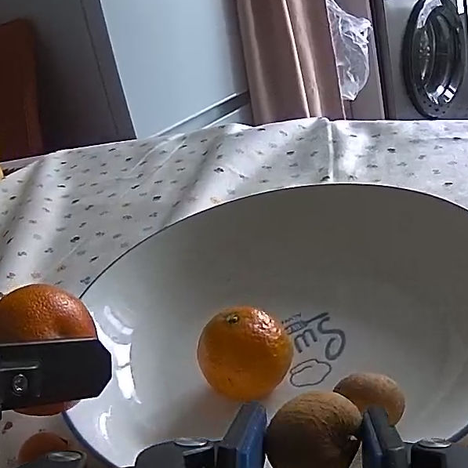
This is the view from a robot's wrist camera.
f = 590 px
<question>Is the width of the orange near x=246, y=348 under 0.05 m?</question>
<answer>yes</answer>
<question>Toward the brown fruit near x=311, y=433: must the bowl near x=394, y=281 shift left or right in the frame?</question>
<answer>left</answer>
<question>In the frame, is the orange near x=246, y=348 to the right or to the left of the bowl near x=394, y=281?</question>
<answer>left</answer>
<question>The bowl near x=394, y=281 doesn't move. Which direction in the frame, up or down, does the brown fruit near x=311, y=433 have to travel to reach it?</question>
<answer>up</answer>
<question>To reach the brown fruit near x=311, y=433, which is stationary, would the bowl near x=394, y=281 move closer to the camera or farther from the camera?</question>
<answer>closer</answer>
